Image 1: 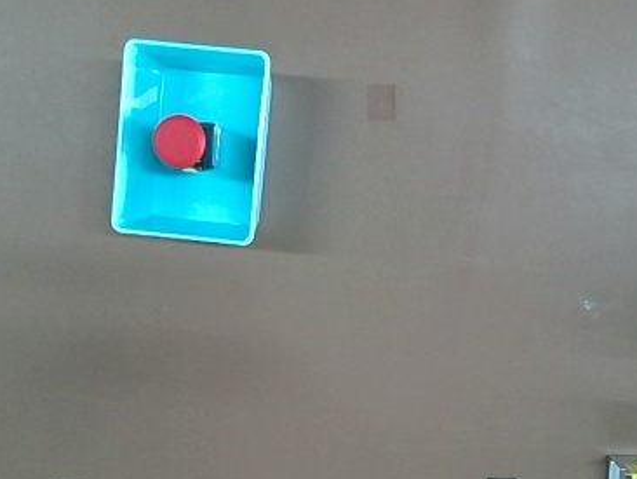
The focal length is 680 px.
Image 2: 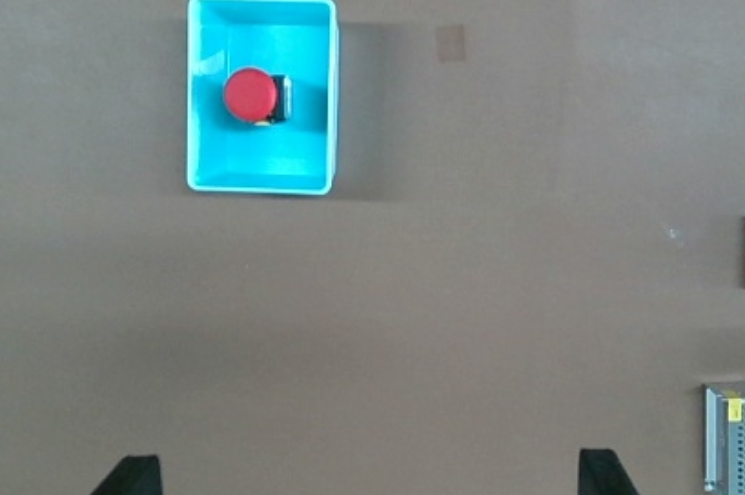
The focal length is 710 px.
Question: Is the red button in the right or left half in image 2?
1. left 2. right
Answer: 1.

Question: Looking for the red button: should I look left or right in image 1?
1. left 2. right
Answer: 1.

